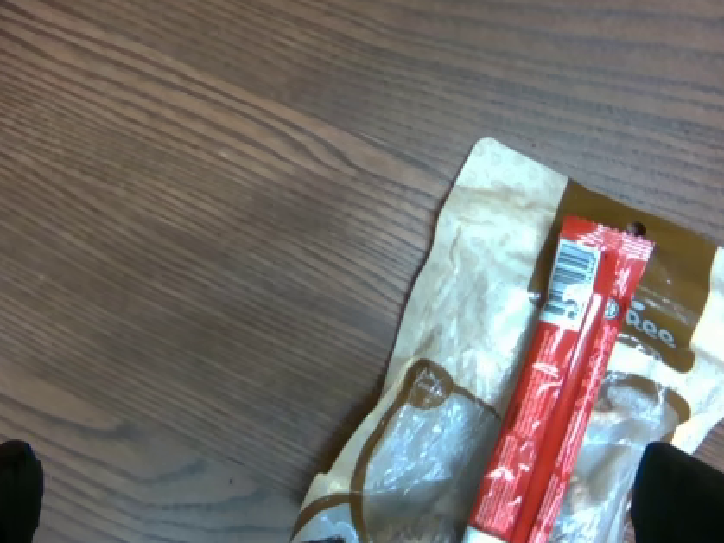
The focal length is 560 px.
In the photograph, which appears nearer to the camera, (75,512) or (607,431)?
(607,431)

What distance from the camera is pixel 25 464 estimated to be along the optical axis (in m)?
0.086

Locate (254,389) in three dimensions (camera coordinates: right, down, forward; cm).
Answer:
(-4.9, 5.4, 25.2)

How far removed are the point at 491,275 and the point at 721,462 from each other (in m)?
0.134

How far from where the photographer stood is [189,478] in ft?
0.825

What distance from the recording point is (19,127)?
0.256 meters

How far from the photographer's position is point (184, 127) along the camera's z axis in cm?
25.6

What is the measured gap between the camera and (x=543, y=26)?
0.842 feet

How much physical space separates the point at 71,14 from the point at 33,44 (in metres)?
0.023

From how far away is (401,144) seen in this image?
0.255m

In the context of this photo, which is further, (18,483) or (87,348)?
(87,348)

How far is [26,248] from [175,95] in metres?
0.100

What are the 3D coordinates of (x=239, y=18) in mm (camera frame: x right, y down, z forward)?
(-57, -117, 257)

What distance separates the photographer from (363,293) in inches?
9.97

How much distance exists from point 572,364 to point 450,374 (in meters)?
0.048

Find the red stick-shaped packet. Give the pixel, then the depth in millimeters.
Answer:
[560, 395], 213 millimeters

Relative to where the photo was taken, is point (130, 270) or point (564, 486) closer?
point (564, 486)

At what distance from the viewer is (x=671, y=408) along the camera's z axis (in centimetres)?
22.6
